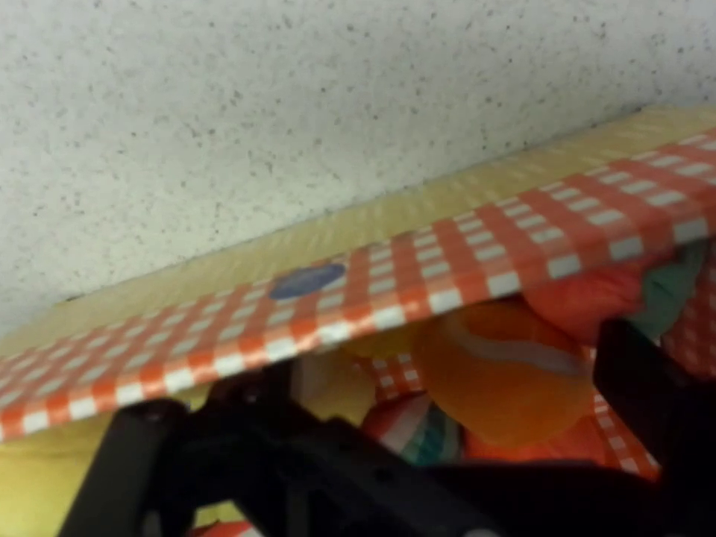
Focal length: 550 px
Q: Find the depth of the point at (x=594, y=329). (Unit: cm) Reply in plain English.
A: From the lens, the point at (x=594, y=329) is about 16.4 cm away.
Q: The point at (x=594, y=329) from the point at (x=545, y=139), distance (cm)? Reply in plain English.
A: The straight-line distance between the point at (x=594, y=329) and the point at (x=545, y=139) is 6.6 cm.
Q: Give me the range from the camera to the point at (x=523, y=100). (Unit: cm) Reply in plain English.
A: In camera coordinates, the point at (x=523, y=100) has a depth of 18.1 cm.
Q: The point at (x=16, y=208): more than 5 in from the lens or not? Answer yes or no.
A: yes
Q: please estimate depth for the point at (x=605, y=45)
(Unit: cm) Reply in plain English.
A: The camera sees the point at (x=605, y=45) at a depth of 17.3 cm.
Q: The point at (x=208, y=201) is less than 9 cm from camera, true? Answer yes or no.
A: no
